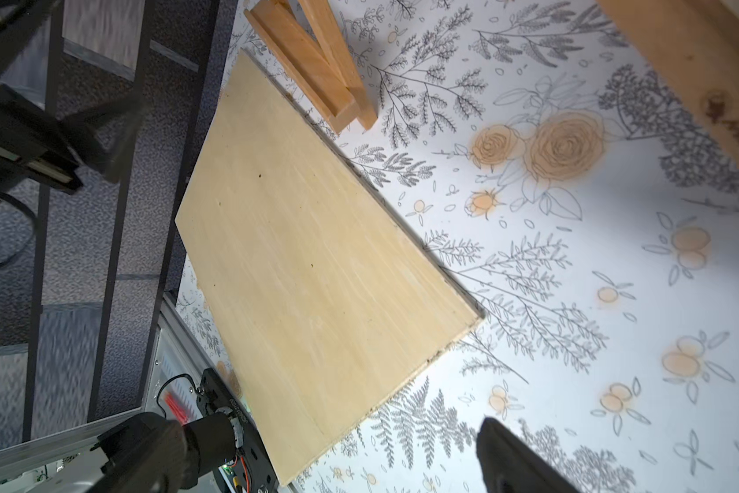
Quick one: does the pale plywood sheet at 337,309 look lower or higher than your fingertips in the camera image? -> higher
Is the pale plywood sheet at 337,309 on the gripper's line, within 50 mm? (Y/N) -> N
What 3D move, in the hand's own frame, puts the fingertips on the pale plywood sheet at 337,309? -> right: 7 mm, down: 82 mm and forward: 187 mm
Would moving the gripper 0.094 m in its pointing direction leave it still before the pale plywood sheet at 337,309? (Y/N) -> Y
